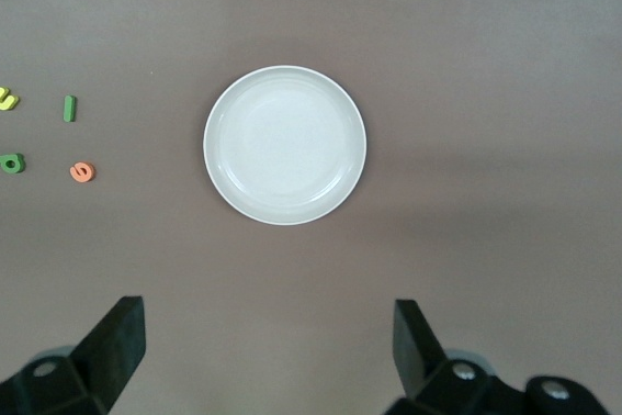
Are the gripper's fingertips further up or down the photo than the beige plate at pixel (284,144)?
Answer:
down
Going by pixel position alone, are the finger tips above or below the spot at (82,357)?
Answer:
above
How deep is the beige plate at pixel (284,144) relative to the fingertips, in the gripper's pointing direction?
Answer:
about 0.380 meters
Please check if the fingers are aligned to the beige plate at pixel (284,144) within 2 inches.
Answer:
yes
